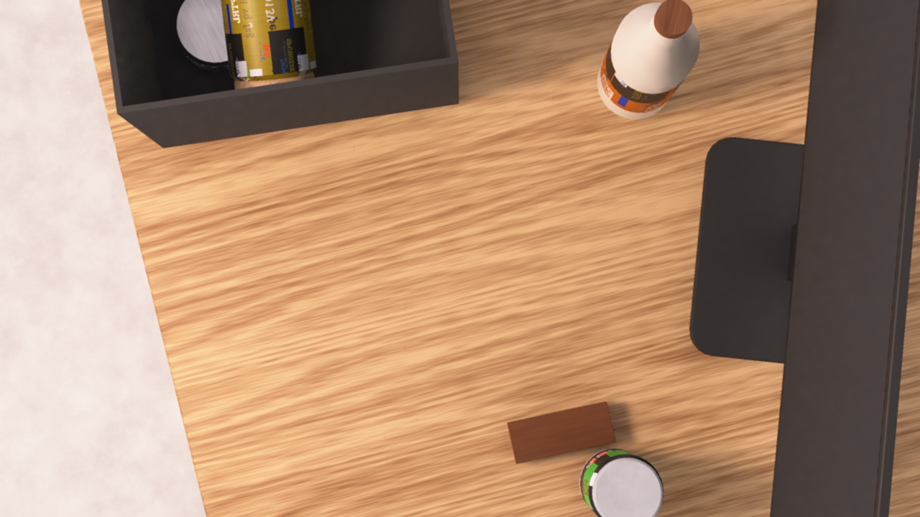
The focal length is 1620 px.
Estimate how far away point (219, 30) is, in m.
1.592
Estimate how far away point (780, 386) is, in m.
1.606
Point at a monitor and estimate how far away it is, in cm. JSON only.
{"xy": [823, 259], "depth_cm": 140.0}
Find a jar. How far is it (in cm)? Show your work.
Location: (268, 41)
Endpoints: (226, 45), (313, 34)
Apparent size = √((313 - 226)² + (45 - 34)²) = 88 px
True size ≈ 8.3 cm
Depth = focal length · true size / apparent size = 1620 · 8.3 / 88 = 152.8 cm
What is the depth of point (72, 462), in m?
2.402
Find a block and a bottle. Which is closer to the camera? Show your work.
Block: at (561, 432), depth ≈ 158.0 cm
Bottle: at (648, 59), depth ≈ 140.6 cm
Comparison: 140.6 < 158.0
Closer: bottle
